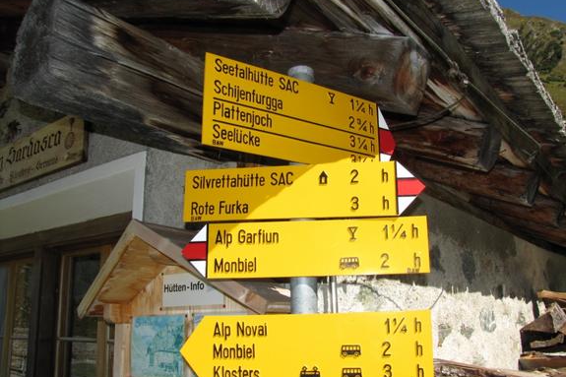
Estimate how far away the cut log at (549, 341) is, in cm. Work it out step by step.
Edge pixels: (529, 347), (565, 338)
Actual size ≈ 31.8 cm
Size in pixels = √((565 - 529)² + (347 - 338)²) = 37 px
Focal length ≈ 540 px
Depth = focal length · actual size / size in pixels = 540 · 31.8 / 37 = 464.1 cm
